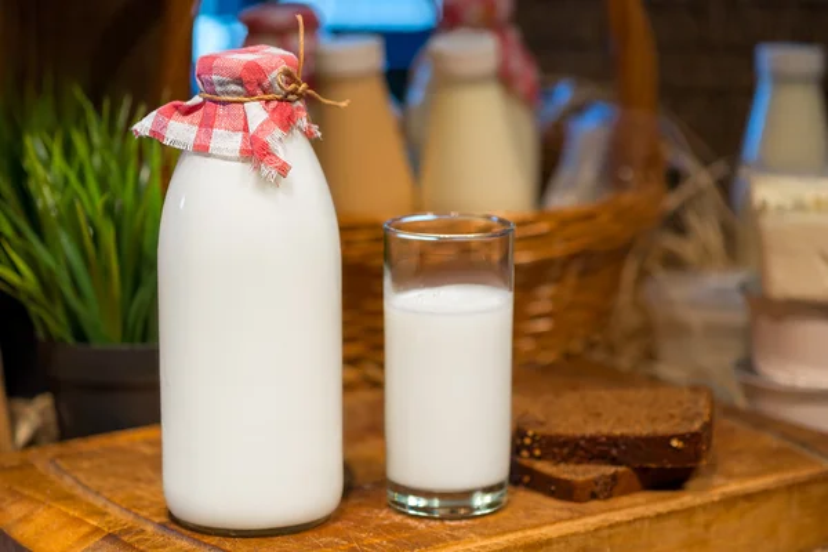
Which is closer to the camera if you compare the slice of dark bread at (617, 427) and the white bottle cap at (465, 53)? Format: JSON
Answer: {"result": "slice of dark bread"}
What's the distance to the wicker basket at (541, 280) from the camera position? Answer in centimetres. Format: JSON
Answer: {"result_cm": 115.9}
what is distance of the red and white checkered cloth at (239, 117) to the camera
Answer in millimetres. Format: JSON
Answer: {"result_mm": 843}
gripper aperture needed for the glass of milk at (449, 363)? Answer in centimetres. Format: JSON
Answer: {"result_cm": 6.0}
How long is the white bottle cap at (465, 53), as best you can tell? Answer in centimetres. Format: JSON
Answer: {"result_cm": 4.5}
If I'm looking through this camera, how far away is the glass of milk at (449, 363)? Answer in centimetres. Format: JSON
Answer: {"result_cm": 88.9}
